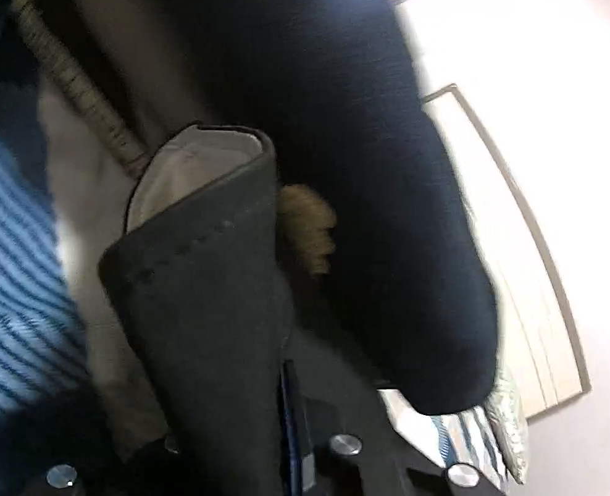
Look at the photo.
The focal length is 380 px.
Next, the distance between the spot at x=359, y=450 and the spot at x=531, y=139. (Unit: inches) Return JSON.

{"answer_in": 80.3}

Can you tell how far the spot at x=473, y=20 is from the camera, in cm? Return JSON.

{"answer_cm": 173.3}

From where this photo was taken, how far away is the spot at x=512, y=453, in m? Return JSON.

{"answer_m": 1.220}

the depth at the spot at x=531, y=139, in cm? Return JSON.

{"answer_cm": 164.3}

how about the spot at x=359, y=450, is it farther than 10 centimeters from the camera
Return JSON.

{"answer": false}

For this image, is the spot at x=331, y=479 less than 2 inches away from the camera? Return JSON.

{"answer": false}

